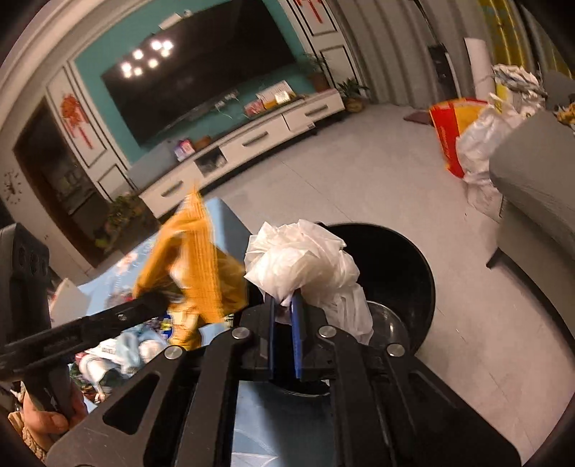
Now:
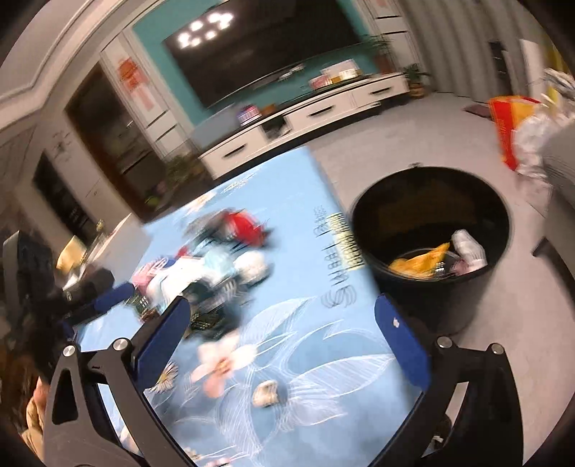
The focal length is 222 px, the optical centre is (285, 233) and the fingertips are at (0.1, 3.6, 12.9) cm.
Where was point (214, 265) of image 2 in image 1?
[121, 354]
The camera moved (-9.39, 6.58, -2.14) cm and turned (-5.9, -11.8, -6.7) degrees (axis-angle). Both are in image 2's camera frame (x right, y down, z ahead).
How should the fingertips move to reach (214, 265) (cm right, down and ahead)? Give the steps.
In image 1: (121, 354)
Lens distortion: too large to triangulate
Depth by eye: about 27.4 cm
Right of the camera: about -9.1 cm
Down from the camera: about 4.1 cm
From the fingertips = (right, down, depth) - fingertips = (-9.1, 4.1, 27.4) - (0.1, 3.6, 12.9) = (-9.2, 0.5, 14.5) cm
Between the fingers? no
